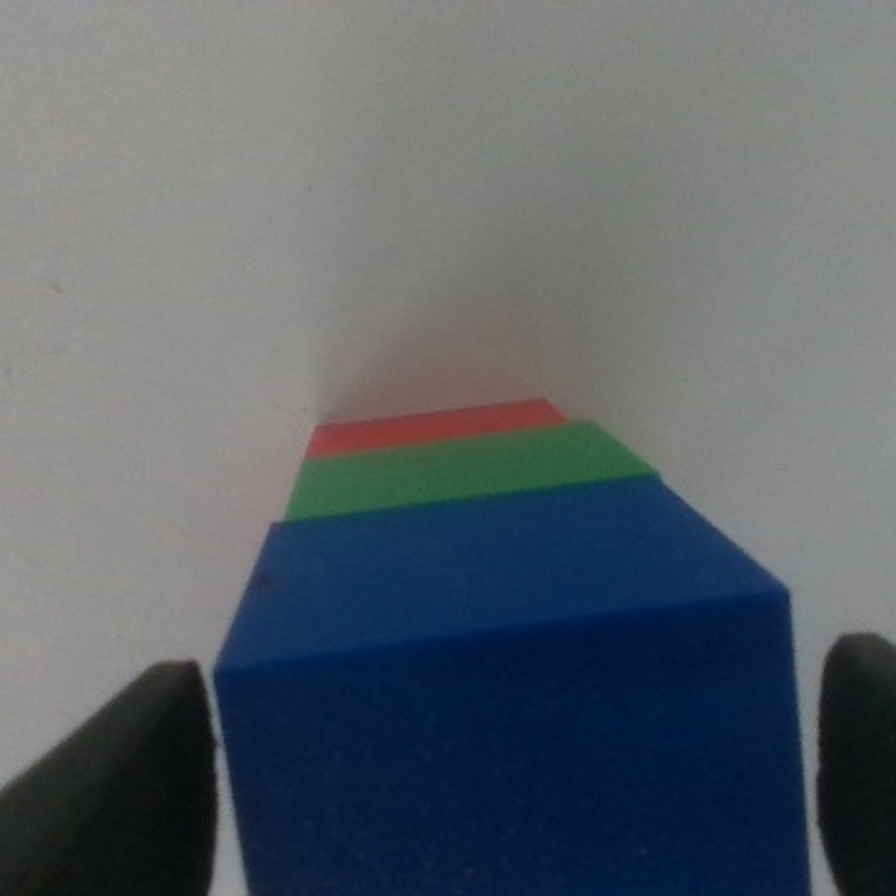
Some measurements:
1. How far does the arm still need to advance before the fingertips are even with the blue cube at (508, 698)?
0.008 meters more.
